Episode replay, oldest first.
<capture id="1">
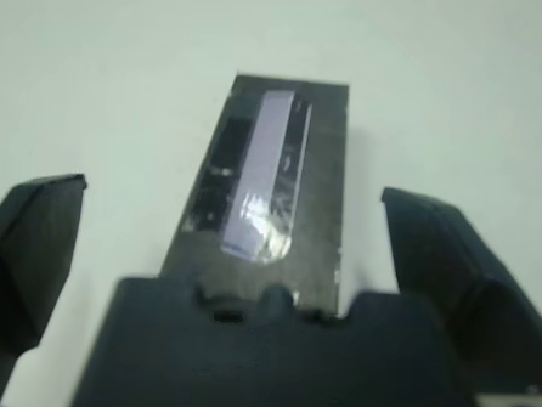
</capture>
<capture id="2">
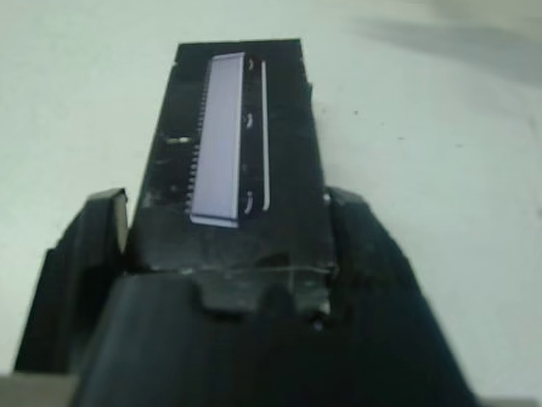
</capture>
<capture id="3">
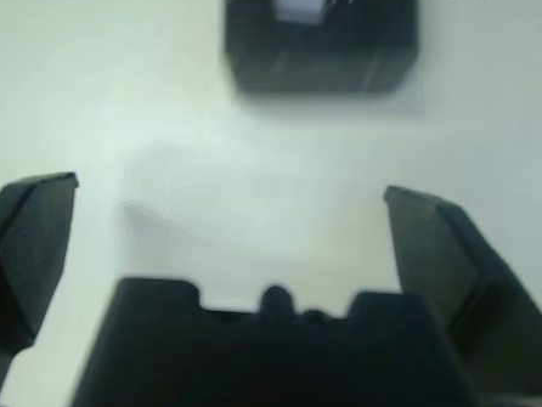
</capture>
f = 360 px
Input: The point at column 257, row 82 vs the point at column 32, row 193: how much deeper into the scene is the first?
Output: Relative to the camera, the point at column 257, row 82 is deeper than the point at column 32, row 193 by 4.9 cm.
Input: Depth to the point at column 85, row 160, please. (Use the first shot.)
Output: The z-distance from the camera to the point at column 85, row 160 is 17.5 cm.
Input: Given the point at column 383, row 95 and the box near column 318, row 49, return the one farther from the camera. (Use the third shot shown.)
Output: Comparing the box near column 318, row 49 and the point at column 383, row 95, the more distant object is the point at column 383, row 95.
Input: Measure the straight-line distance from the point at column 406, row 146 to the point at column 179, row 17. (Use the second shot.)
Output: The segment joining the point at column 406, row 146 and the point at column 179, row 17 has a length of 19.4 cm.
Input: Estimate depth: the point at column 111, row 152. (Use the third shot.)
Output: The camera is separated from the point at column 111, row 152 by 14.2 cm.
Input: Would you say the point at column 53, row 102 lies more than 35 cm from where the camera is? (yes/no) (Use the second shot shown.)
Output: no
